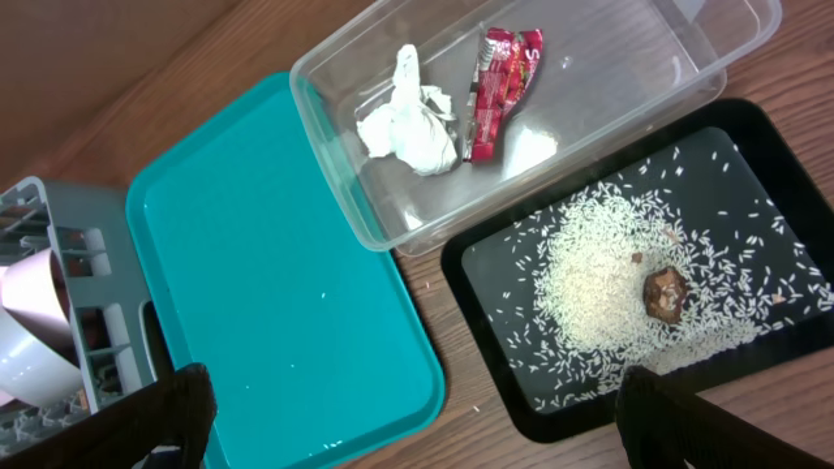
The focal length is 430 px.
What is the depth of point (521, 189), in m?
0.389
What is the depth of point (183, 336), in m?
0.511
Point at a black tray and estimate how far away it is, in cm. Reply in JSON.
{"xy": [739, 121], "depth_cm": 33.1}
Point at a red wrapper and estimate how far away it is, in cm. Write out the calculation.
Position in the image: (511, 50)
Opposite edges: (472, 88), (518, 99)
Span in the image = √((518 - 472)² + (99 - 88)²) = 47 px
Physical span ≈ 4.3 cm
Depth = focal length · physical span / span in the image = 430 · 4.3 / 47 = 39.3 cm
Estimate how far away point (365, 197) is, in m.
0.430
